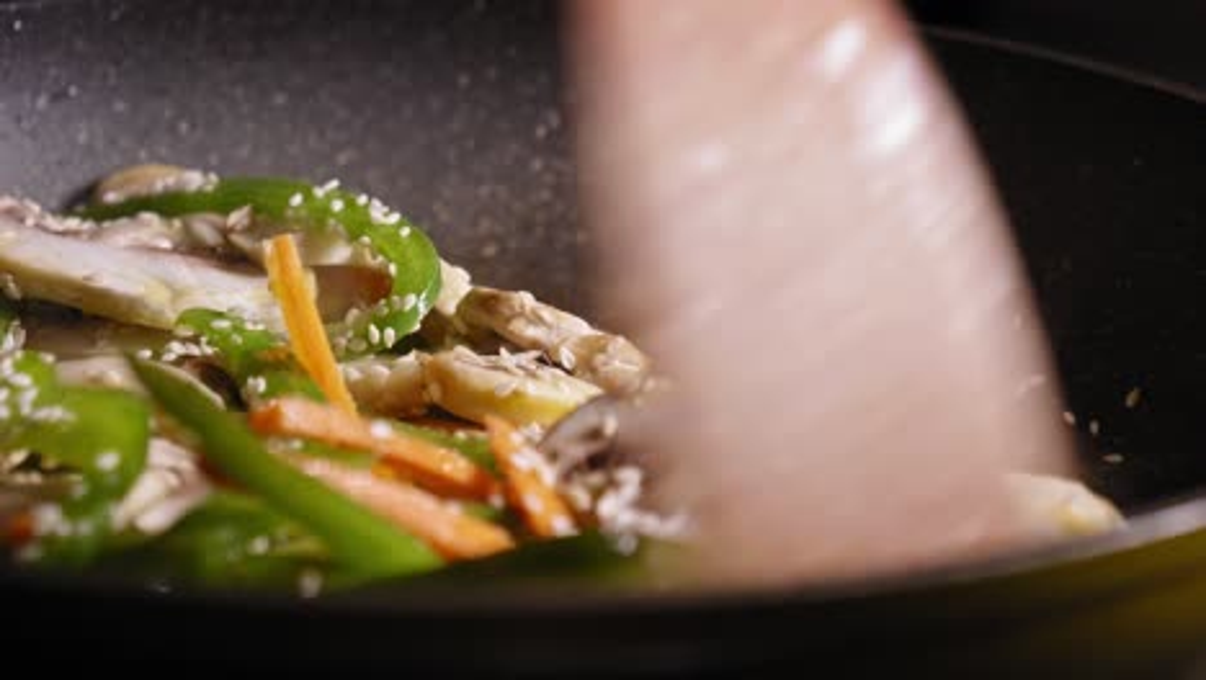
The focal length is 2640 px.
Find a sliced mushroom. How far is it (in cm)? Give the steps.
Position in the image: (557, 338)
Opposite edges: (465, 297), (645, 377)
Size in the image = sqrt((645 - 465)**2 + (377 - 297)**2) = 197 px
Actual size ~ 3.2 cm
Distance = focal length * actual size / size in the image = 2640 * 3.2 / 197 = 42.9 cm
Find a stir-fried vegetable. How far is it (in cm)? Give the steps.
Position in the image: (318, 225)
Opposite edges: (94, 204), (439, 292)
Size in the image = sqrt((439 - 94)**2 + (292 - 204)**2) = 356 px
Actual size ~ 6.1 cm
Distance = focal length * actual size / size in the image = 2640 * 6.1 / 356 = 45.2 cm
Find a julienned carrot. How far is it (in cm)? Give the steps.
Position in the image: (377, 441)
Opposite edges: (258, 405), (498, 488)
Size in the image = sqrt((498 - 258)**2 + (488 - 405)**2) = 254 px
Actual size ~ 3.5 cm
Distance = focal length * actual size / size in the image = 2640 * 3.5 / 254 = 36.4 cm
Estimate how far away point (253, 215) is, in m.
0.46
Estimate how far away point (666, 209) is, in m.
0.43
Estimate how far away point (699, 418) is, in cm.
37.6
